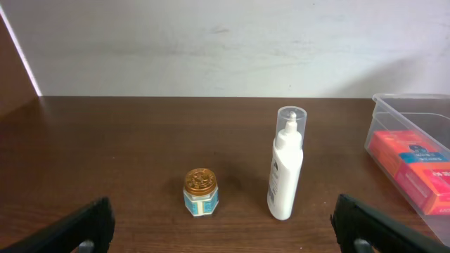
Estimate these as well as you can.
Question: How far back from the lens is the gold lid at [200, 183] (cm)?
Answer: The camera is 27.4cm from the gold lid at [200, 183].

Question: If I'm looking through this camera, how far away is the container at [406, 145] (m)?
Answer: Its depth is about 0.320m.

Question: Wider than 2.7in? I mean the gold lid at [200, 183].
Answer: No.

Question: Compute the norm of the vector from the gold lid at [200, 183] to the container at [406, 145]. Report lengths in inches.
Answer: Close to 11.5in.

